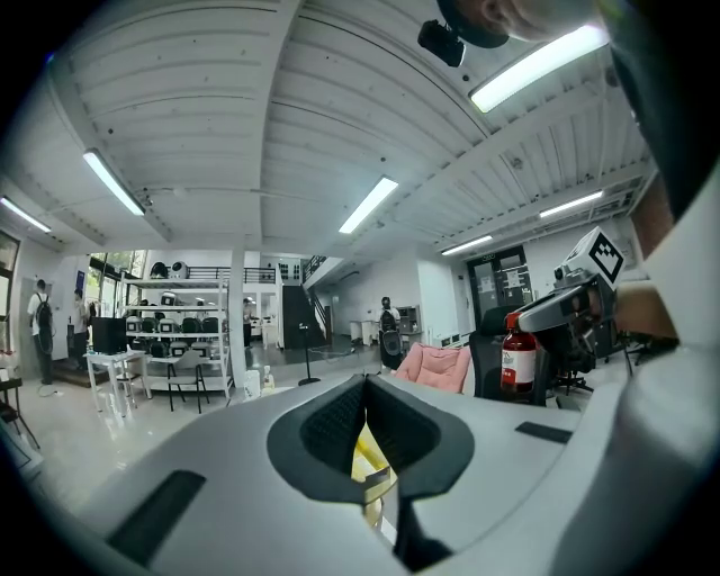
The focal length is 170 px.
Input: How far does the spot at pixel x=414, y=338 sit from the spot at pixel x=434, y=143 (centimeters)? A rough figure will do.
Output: 363
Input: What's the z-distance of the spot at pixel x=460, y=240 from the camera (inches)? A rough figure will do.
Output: 144
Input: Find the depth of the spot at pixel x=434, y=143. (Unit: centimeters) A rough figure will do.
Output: 141
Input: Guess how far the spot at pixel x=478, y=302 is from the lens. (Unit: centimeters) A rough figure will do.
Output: 482
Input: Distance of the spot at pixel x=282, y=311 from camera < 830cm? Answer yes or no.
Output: yes
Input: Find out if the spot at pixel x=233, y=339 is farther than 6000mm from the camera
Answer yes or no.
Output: no
